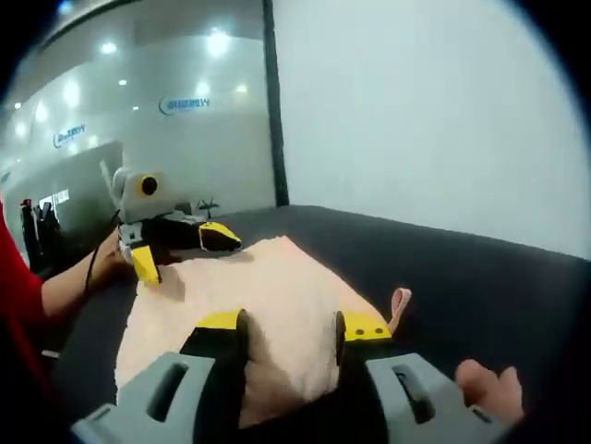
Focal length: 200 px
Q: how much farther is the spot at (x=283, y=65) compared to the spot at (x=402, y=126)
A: It's 36.0 centimeters deeper.
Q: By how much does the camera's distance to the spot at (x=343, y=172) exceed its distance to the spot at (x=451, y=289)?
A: About 45.9 centimeters further away.
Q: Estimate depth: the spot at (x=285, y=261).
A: 17.9 centimeters from the camera.
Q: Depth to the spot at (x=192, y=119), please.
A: Roughly 70.4 centimeters.
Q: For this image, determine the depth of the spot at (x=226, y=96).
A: Approximately 75.8 centimeters.
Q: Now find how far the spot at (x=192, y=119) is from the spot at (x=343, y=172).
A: 69.6 centimeters
